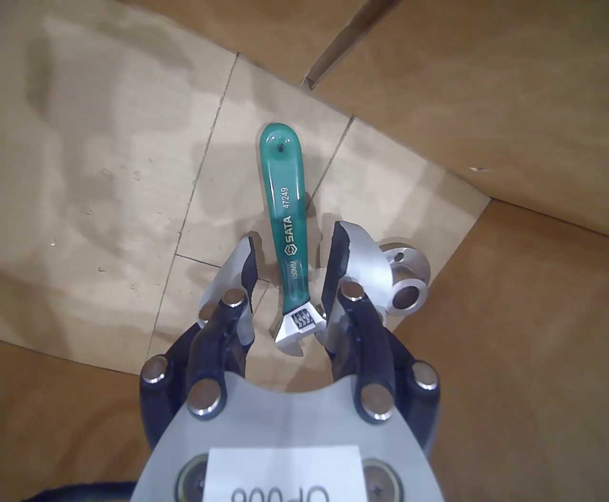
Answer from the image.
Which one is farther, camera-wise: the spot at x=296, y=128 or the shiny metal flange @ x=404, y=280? The shiny metal flange @ x=404, y=280 sits farther back.
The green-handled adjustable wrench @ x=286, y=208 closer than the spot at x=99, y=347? yes
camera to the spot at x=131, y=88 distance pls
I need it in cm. 9.7 centimetres from the camera.
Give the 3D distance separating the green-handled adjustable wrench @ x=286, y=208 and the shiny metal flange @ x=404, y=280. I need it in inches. They're about 3.3 inches apart.
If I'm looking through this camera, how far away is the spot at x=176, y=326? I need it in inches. Close to 6.0 inches.
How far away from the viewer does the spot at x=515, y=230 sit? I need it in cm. Close to 12.8 centimetres.
